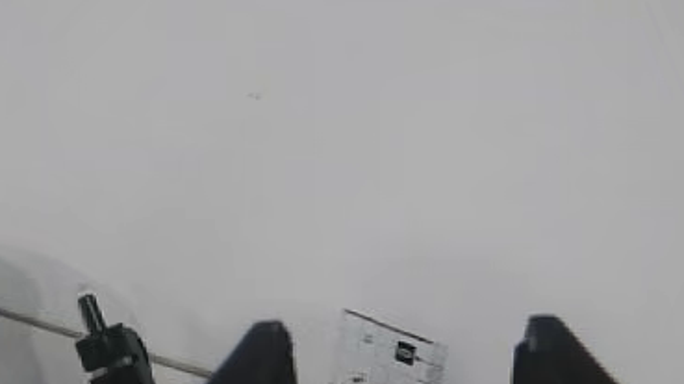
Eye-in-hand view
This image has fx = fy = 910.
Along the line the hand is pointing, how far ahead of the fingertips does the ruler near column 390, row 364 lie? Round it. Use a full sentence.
The along-axis distance from the fingertips to the ruler near column 390, row 364 works out to 0.08 m.
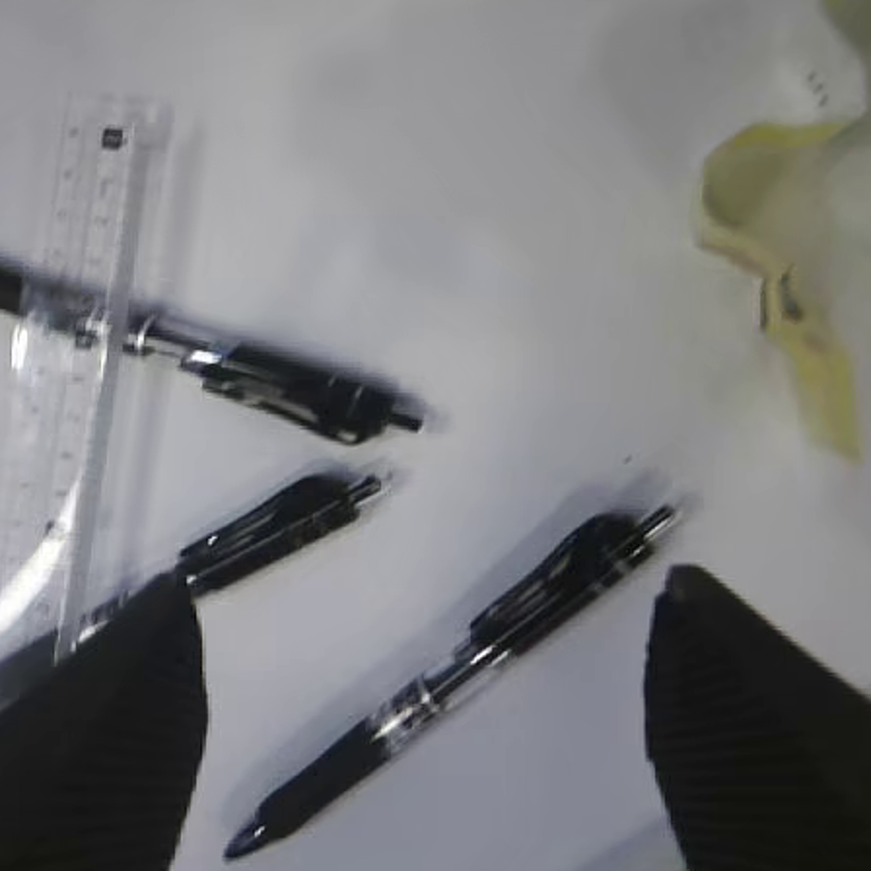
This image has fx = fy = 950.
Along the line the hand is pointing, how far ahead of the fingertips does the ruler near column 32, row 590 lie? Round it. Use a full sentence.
The along-axis distance from the fingertips to the ruler near column 32, row 590 works out to 0.13 m.
